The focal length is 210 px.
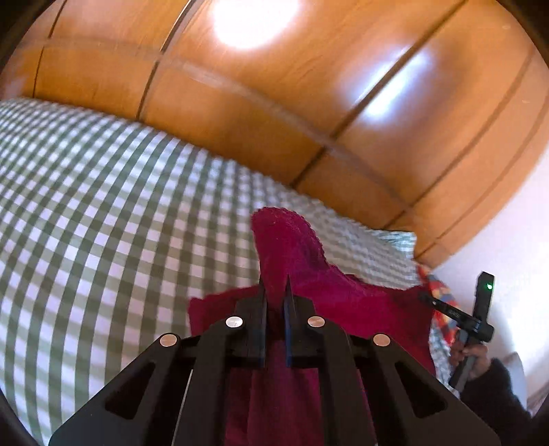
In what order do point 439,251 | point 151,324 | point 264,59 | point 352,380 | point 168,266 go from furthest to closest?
point 439,251 → point 264,59 → point 168,266 → point 151,324 → point 352,380

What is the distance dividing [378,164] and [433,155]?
21.7 cm

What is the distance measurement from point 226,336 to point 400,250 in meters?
0.862

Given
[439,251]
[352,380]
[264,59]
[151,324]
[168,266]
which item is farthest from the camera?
[439,251]

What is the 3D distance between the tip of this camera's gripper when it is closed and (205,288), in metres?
0.115

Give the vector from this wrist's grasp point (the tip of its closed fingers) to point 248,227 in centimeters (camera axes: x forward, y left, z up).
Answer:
(18.9, 3.9, 3.9)

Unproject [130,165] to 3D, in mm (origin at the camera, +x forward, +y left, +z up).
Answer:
(248, 211, 94)

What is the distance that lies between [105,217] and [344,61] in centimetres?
49.2

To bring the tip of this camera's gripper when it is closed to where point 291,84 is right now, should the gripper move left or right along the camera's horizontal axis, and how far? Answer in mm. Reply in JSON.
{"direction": "right", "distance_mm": 34}

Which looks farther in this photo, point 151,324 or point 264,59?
point 264,59

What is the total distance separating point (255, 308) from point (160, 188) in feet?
0.811

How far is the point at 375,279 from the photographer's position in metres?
0.461

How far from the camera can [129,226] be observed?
0.656ft

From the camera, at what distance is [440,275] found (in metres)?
1.059

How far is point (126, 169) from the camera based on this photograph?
24.1 centimetres

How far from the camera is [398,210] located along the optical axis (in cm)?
66.8

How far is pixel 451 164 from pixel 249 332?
2.650ft

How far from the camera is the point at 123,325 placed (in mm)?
136

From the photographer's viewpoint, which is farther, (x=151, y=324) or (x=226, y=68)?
(x=226, y=68)

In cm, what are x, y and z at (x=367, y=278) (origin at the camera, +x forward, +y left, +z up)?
(43.8, -20.7, -10.8)

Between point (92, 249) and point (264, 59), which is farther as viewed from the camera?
point (264, 59)

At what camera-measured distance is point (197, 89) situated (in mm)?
346

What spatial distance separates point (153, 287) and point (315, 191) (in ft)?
1.615

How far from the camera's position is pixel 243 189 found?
0.369m

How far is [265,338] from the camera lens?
0.227 feet

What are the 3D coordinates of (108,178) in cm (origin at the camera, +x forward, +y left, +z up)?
(21.4, 22.2, 6.9)

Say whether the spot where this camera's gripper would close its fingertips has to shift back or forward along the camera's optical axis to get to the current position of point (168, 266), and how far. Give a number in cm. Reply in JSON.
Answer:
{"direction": "forward", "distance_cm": 7.4}
